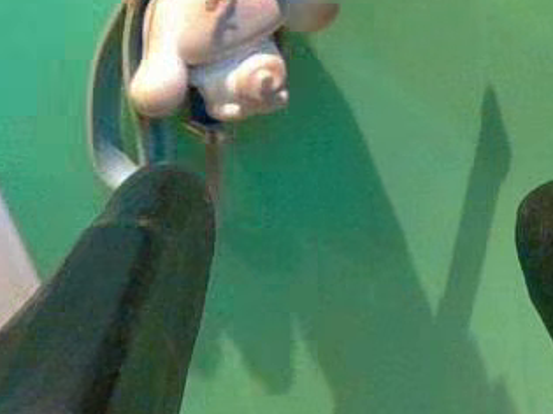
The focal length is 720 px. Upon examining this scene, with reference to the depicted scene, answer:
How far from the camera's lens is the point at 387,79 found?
21.7cm

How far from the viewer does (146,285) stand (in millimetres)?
74

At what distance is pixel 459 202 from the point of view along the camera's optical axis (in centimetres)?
25.6

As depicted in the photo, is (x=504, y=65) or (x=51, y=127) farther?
(x=504, y=65)

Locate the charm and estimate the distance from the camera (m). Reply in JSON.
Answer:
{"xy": [216, 39], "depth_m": 0.154}

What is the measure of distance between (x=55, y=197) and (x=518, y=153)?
0.163 m

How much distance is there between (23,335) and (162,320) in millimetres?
15

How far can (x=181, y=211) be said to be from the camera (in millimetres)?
91

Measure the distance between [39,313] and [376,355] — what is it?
0.215 metres

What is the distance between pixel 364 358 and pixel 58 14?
0.166 metres

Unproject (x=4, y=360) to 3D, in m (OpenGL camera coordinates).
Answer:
(-0.024, -0.013, -0.066)

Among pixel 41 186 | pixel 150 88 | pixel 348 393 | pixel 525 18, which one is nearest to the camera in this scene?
pixel 150 88

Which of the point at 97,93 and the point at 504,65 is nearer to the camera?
the point at 97,93

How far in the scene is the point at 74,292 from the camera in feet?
0.235

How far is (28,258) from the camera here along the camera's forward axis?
0.574ft

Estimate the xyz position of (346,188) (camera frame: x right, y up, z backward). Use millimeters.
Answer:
(22, 6, -228)

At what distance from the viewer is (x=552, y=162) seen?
10.59 inches

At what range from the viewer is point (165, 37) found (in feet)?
0.507
